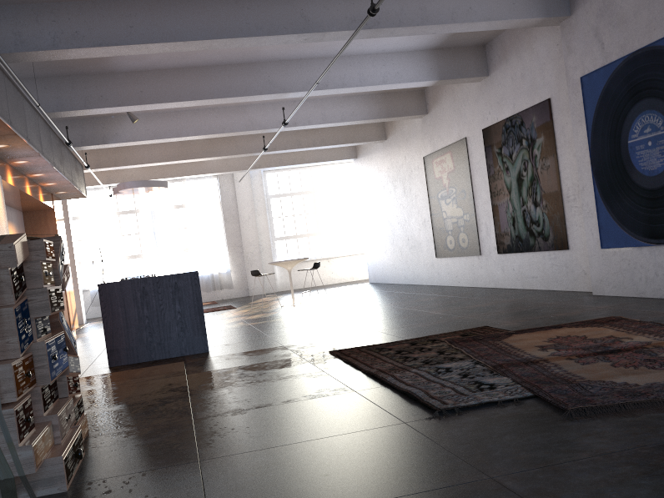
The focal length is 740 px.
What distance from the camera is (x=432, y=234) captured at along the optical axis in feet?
50.7

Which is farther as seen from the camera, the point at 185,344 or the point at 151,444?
the point at 185,344

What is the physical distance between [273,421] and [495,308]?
5491 millimetres

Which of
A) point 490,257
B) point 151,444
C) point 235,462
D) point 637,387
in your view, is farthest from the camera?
point 490,257

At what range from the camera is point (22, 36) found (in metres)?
7.79

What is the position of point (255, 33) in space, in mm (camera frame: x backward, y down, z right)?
(-8314, -2398, -854)

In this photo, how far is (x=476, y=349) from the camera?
5964 mm

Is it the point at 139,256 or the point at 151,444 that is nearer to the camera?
the point at 151,444

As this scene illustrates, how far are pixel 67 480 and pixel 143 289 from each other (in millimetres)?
5097

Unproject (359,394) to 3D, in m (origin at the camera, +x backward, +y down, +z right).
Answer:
(-4.94, 0.98, 0.18)

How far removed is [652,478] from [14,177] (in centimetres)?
958

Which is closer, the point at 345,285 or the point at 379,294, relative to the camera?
the point at 379,294

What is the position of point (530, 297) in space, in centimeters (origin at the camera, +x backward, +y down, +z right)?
(-1018, 67, 273)

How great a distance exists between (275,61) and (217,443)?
27.0ft

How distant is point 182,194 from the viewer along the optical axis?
2226 centimetres

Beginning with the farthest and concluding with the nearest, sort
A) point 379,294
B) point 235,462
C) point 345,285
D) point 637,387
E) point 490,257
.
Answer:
point 345,285 > point 379,294 > point 490,257 > point 637,387 > point 235,462

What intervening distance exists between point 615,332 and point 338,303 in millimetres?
8442

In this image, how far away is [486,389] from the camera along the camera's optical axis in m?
4.46

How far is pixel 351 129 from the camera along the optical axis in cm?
1752

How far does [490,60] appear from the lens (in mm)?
11923

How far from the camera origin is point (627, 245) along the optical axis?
856 centimetres

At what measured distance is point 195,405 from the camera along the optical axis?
5.28 meters

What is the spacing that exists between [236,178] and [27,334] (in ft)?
61.8
